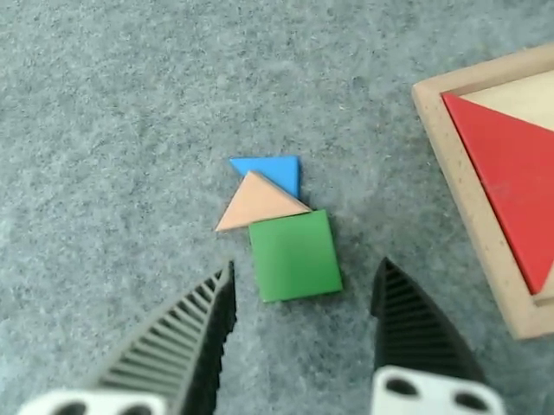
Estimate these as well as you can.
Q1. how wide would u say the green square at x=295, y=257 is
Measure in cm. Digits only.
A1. 3.2

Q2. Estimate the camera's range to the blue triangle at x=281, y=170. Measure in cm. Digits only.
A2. 17.0

